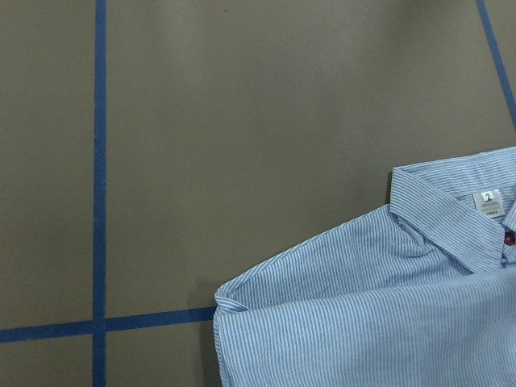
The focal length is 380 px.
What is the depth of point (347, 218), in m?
0.324
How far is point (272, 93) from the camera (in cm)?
34.8
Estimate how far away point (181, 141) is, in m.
0.327
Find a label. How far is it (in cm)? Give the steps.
Position in the image: (488, 201)
Edges: (485, 191), (492, 217)
Span in the image = sqrt((492 - 485)^2 + (217 - 191)^2) = 27 px
Actual span: about 2.4 cm
Distance from the camera = focal length * actual span / span in the image = 380 * 2.4 / 27 = 33.8 cm
